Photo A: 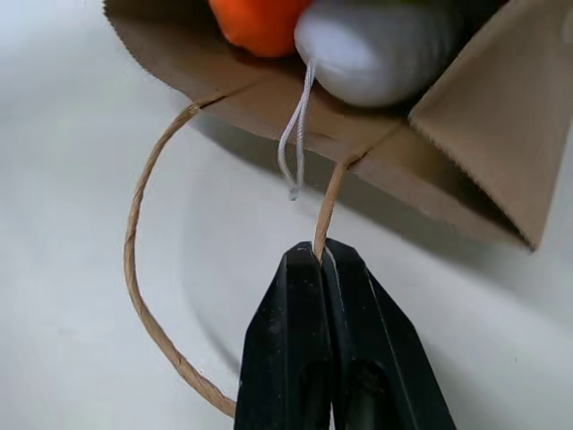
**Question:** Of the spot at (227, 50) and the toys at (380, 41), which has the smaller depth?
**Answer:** the toys at (380, 41)

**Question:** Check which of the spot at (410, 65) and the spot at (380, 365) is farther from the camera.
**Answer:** the spot at (410, 65)

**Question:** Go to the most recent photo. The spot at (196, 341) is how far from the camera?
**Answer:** around 132 mm

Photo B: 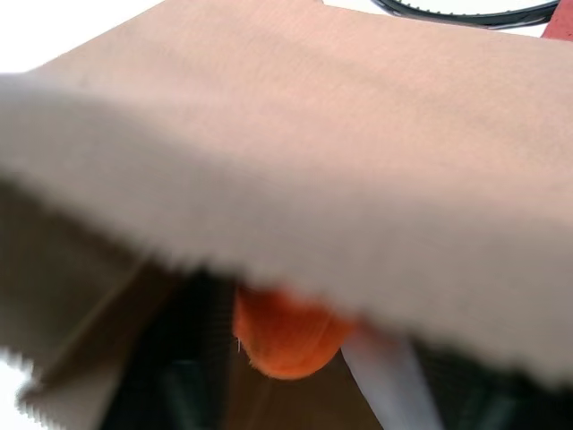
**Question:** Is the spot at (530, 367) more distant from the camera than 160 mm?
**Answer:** no

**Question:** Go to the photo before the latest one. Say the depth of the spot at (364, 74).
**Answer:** around 135 mm

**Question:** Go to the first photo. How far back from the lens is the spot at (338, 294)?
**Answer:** around 69 mm

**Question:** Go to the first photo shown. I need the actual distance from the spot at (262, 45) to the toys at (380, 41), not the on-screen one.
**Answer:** around 54 mm

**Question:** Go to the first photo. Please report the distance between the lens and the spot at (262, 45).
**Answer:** around 158 mm

